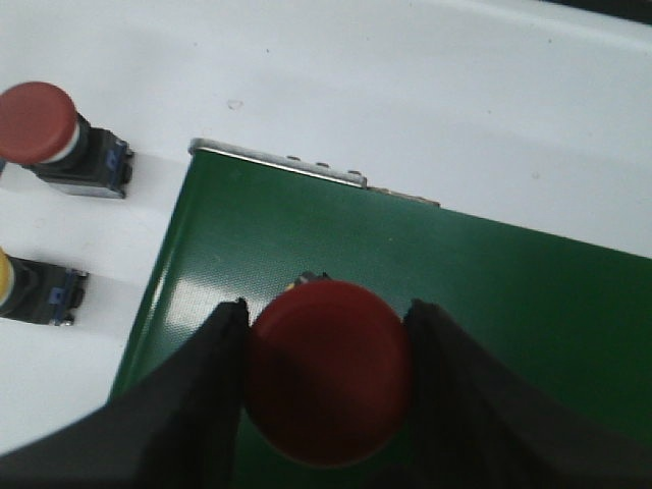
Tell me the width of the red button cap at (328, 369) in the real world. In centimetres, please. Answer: Approximately 3.6 centimetres
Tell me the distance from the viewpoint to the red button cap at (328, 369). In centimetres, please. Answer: Approximately 10.8 centimetres
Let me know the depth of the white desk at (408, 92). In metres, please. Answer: Approximately 0.319 metres
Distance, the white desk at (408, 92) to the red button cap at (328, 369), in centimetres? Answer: Approximately 24.5 centimetres
